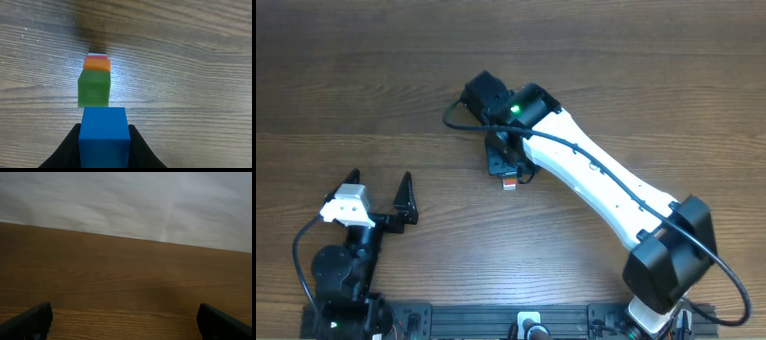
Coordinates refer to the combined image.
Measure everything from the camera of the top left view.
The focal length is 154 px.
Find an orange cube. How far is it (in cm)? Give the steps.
Position in the image: (97, 64)
Opposite edges: (84, 63), (109, 65)
Size in the image = √((109 − 84)² + (65 − 63)²) = 25 px
True size ≈ 2.5 cm
Depth = focal length × true size ÷ size in the image = 154 × 2.5 ÷ 25 = 15.4 cm
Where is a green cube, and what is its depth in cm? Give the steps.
Position in the image: (93, 88)
Opposite edges: (78, 88), (109, 88)
Size in the image = 109 − 78 = 31 px
True size ≈ 2.6 cm
Depth = focal length × true size ÷ size in the image = 154 × 2.6 ÷ 31 = 12.9 cm
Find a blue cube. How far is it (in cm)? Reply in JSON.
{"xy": [104, 123], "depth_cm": 8.5}
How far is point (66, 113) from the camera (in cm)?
25.4
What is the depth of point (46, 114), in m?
0.256
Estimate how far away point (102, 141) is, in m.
0.076
